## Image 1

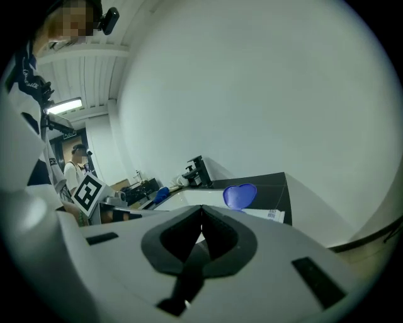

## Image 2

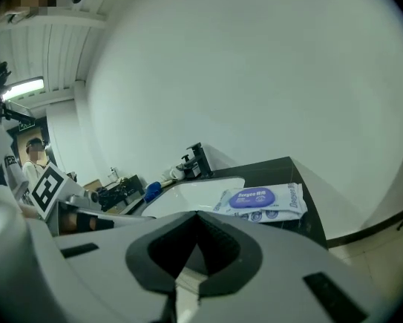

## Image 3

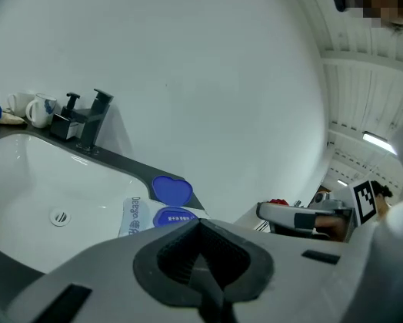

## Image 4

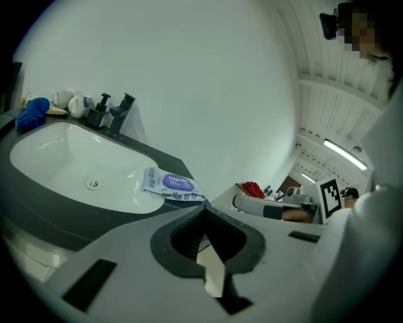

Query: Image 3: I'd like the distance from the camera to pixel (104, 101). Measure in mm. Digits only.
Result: 247
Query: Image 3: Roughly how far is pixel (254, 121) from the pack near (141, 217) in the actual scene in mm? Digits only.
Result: 678
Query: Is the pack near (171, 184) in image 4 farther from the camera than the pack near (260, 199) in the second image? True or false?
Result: true
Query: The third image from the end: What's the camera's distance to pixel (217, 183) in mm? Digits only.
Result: 527
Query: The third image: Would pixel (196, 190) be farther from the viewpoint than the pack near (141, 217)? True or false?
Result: true
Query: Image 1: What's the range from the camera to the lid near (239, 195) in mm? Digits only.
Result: 261
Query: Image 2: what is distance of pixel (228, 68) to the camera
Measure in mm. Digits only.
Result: 406
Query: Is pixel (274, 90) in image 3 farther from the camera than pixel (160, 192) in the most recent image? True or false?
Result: true
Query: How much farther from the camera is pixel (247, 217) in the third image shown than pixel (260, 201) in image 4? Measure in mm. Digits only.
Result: 952
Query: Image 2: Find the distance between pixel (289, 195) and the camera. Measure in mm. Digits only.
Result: 202
